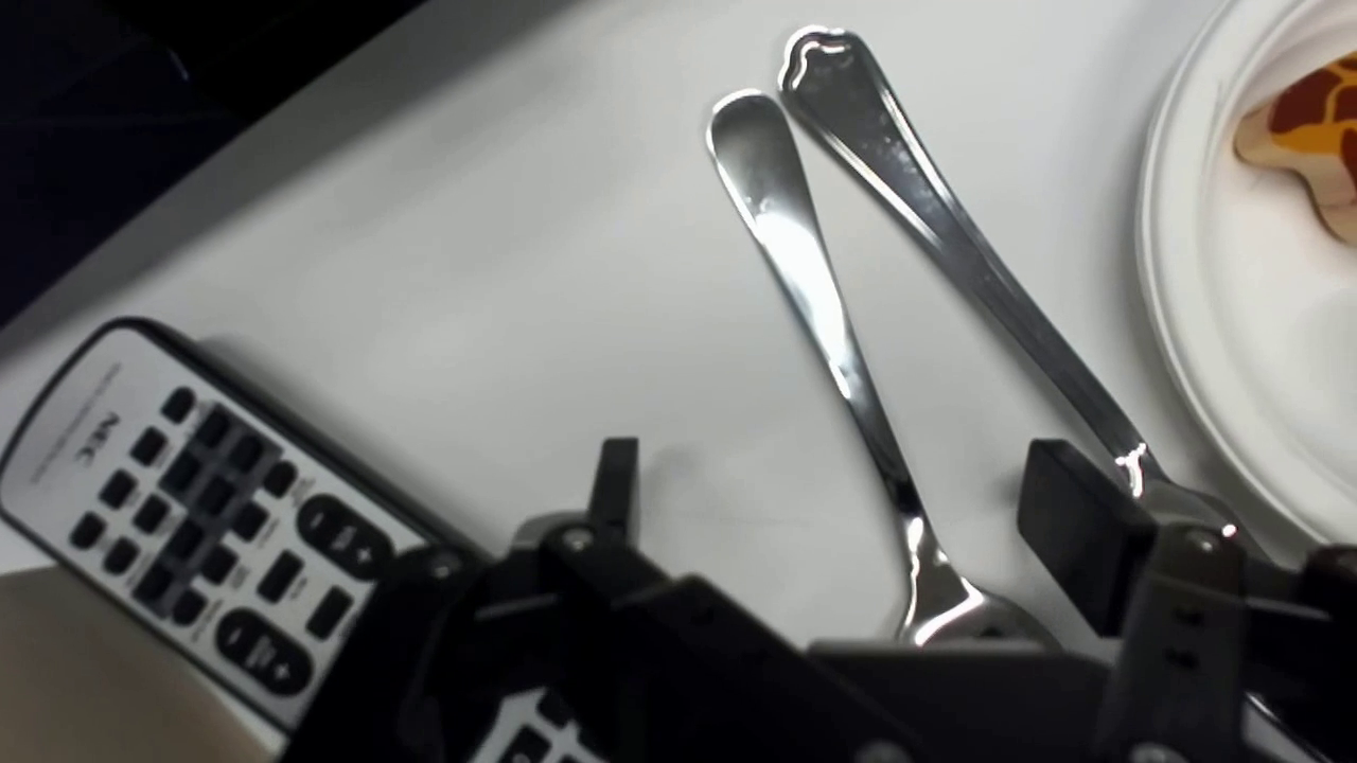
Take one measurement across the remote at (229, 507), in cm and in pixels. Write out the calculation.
Physical size ≈ 5.0 cm
Edge pixels: (143, 623), (295, 420)
Size in pixels = √((295 - 143)² + (623 - 420)²) = 254 px
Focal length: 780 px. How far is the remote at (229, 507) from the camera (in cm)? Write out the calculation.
Depth = focal length · physical size / size in pixels = 780 · 5.0 / 254 = 15.4 cm
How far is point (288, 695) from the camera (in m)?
0.155
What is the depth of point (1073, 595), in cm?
14.0
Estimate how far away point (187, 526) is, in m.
0.158
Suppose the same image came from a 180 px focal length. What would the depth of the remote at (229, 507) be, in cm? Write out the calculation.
Depth = focal length · physical size / size in pixels = 180 · 5.0 / 254 = 3.5 cm
